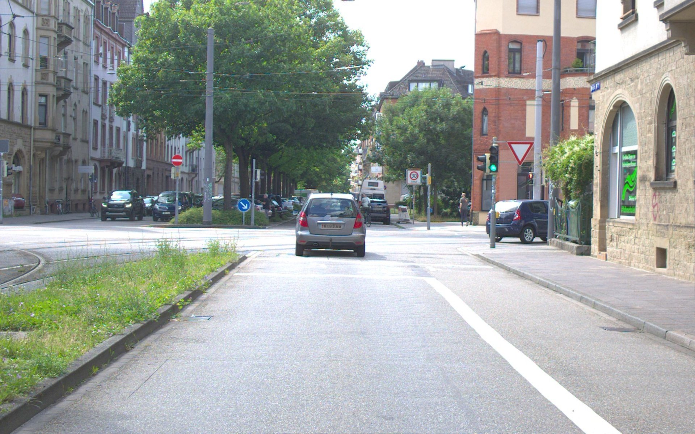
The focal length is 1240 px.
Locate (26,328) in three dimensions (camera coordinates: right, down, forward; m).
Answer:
(-3.29, 1.20, 12.80)

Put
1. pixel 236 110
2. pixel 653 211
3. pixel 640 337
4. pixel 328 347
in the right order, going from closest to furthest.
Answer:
pixel 328 347 < pixel 640 337 < pixel 653 211 < pixel 236 110

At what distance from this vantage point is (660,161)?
1009 inches

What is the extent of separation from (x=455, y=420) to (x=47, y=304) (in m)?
7.20

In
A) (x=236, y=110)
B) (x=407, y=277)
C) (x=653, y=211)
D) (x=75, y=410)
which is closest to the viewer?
(x=75, y=410)

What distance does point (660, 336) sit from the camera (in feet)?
49.1

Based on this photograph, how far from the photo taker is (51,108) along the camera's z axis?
256 feet

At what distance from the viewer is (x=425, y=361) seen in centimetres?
1153

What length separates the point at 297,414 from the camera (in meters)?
8.94

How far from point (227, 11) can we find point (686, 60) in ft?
137

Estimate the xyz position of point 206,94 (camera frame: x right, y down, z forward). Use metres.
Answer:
(-7.36, -6.20, 65.69)

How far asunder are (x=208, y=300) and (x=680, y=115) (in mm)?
11699

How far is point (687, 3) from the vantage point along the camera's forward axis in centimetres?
2019

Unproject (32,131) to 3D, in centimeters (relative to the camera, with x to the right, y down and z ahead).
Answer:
(-1875, -483, 7436)

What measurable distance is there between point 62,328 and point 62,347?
2436 mm

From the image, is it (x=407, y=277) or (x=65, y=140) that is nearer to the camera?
(x=407, y=277)

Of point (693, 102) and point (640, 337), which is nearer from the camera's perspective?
point (640, 337)

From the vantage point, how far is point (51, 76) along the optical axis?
7775 centimetres

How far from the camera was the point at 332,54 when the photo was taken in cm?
6966

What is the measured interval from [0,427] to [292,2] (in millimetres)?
58593

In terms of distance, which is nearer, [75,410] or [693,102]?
[75,410]

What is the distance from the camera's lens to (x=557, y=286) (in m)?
22.2

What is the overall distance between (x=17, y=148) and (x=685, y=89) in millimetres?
53912
